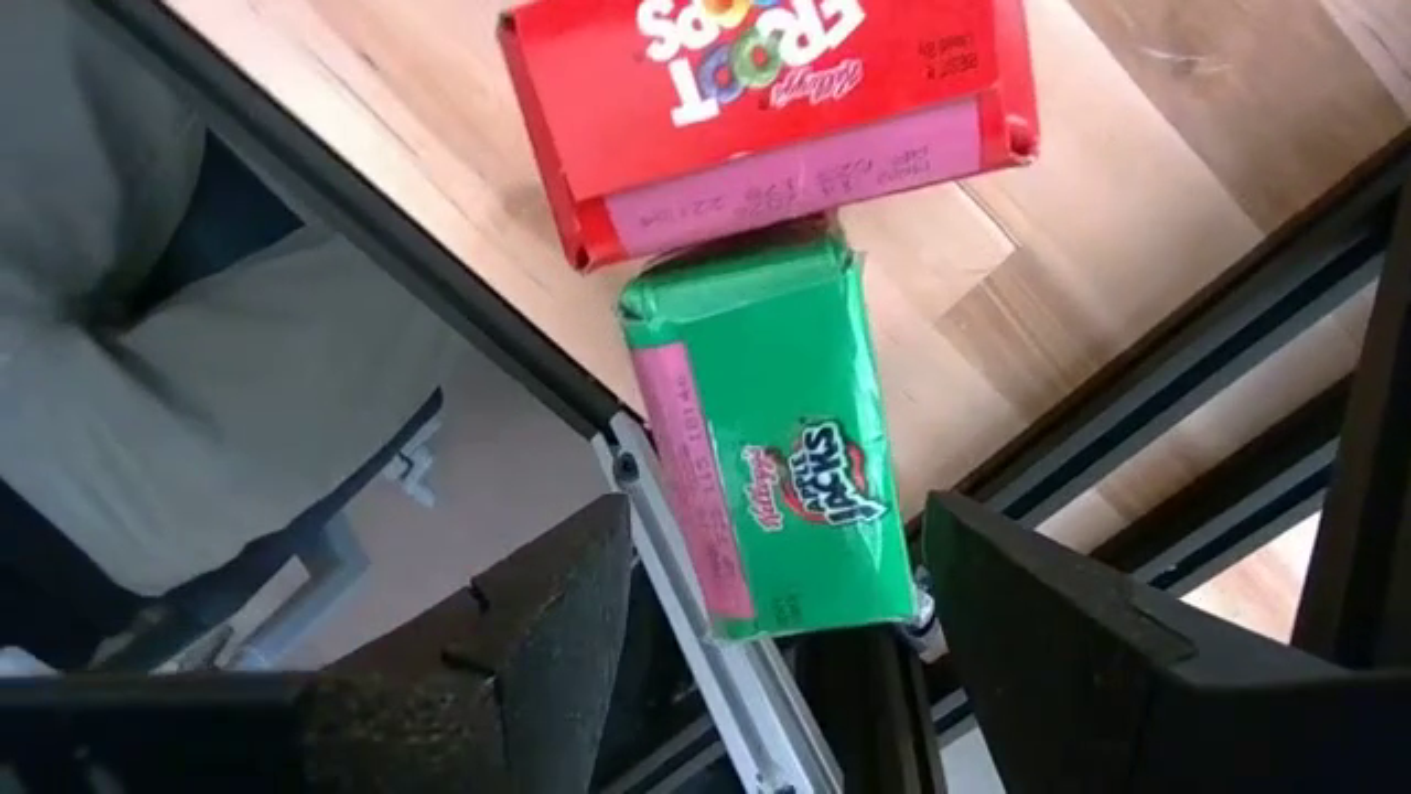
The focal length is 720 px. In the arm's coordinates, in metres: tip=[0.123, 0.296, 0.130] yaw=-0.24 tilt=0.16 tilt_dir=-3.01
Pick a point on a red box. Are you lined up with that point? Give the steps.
Red box: at (759, 100)
Going straight down, the gripper lands at: (796, 455)
Gap right in the picture ≈ -0.007 m
Gap up in the picture ≈ 0.059 m
Picture right, in the arm's axes = (cos(yaw), sin(yaw)) = (cos(-0.24), sin(-0.24)) = (0.971, -0.238)
Picture up, in the arm's axes = (-sin(yaw), cos(yaw)) = (0.238, 0.971)
Move = gap right × picture right + gap up × picture up = -0.007 × (0.971, -0.238) + 0.059 × (0.238, 0.971) = (0.007, 0.059) m
New position = tip + move = (0.123, 0.296) + (0.007, 0.059) = (0.130, 0.355) m
Length of the move = √(0.007² + 0.059²) = 0.059 m
Lined up (within 0.02 m)? 0.059 ≥ 0.02, so no
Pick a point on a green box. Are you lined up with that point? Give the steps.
Green box: at (777, 451)
Going straight down, the gripper lands at: (796, 455)
Gap right in the picture ≈ -0.003 m
Gap up in the picture ≈ 0.001 m
Picture right, in the arm's axes = (cos(yaw), sin(yaw)) = (cos(-0.24), sin(-0.24)) = (0.971, -0.238)
Picture up, in the arm's axes = (-sin(yaw), cos(yaw)) = (0.238, 0.971)
Move = gap right × picture right + gap up × picture up = -0.003 × (0.971, -0.238) + 0.001 × (0.238, 0.971) = (-0.003, 0.002) m
New position = tip + move = (0.123, 0.296) + (-0.003, 0.002) = (0.120, 0.298) m
Length of the move = √((-0.003)² + 0.002²) = 0.004 m
Lined up (within 0.02 m)? 0.004 < 0.02, so yes
